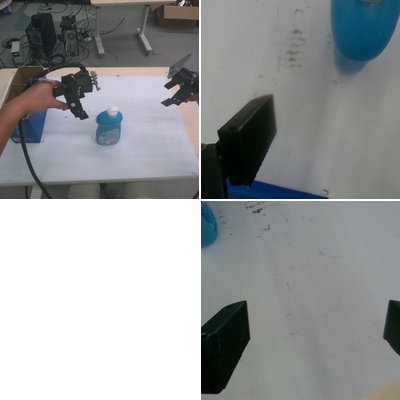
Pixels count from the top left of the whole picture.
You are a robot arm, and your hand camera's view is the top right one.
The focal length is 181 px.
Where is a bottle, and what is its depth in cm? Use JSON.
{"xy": [365, 28], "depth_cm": 12.8}
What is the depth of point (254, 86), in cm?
30.5
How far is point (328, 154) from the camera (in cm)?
30.3
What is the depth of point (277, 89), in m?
0.30
